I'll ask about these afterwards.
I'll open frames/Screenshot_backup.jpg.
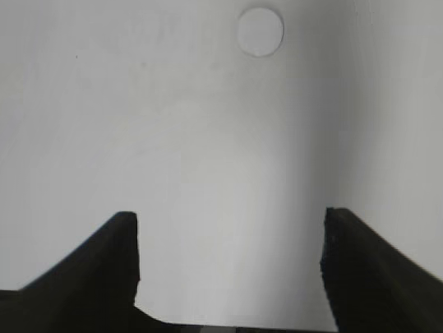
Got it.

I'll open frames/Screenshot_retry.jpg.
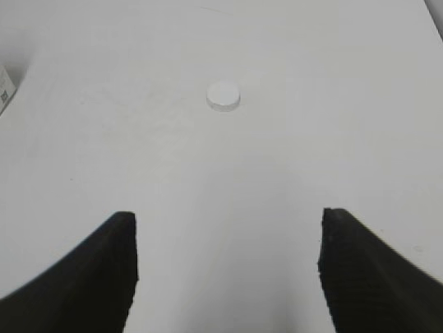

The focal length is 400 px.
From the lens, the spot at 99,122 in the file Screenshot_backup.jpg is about three hundred sixty-five millimetres away.
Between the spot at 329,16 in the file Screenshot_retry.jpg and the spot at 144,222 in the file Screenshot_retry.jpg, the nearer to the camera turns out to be the spot at 144,222 in the file Screenshot_retry.jpg.
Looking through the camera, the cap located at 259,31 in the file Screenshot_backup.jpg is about three hundred thirty-two millimetres away.
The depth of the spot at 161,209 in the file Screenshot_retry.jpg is three hundred ninety-five millimetres.
